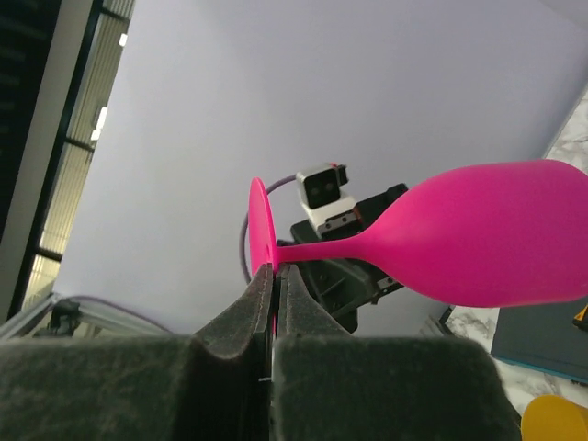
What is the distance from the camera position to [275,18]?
726 mm

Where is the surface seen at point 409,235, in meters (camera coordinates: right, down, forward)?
(0.053, 0.006, 0.170)

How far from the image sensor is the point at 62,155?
244.7 centimetres

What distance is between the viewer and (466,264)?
16.1cm

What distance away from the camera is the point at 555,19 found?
2.478ft

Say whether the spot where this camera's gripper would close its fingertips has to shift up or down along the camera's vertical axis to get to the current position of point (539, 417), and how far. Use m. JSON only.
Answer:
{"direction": "down", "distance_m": 0.218}

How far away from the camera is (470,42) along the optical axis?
759 millimetres

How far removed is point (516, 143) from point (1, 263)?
3200 mm

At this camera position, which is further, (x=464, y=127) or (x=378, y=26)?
(x=464, y=127)

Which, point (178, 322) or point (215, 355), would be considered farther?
point (178, 322)

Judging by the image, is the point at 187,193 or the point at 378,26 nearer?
the point at 378,26

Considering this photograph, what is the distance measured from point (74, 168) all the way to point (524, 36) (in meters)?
2.665

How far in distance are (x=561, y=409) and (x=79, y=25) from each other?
2.844 m

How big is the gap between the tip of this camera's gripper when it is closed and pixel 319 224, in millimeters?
247

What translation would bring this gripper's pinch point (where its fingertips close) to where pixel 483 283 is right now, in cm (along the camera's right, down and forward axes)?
(9.0, 0.8, 1.2)

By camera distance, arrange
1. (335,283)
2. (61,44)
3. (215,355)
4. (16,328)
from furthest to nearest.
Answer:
(61,44) > (16,328) > (335,283) > (215,355)

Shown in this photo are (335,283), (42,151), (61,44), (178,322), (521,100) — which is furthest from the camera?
(42,151)

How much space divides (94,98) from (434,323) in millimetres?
2510

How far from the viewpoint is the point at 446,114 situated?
80.1 cm

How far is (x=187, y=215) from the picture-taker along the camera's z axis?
0.838 meters

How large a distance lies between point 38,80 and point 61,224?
97.7 centimetres

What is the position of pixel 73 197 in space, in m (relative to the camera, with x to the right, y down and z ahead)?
(-1.593, -0.179, 2.539)

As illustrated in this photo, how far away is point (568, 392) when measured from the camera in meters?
0.563

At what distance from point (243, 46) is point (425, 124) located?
0.429 m

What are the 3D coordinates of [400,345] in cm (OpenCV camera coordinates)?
(0.9, 1.1, 3.2)

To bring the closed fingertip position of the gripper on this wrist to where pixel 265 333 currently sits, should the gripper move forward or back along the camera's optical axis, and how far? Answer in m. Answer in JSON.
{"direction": "back", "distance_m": 0.069}

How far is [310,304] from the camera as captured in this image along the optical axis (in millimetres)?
96
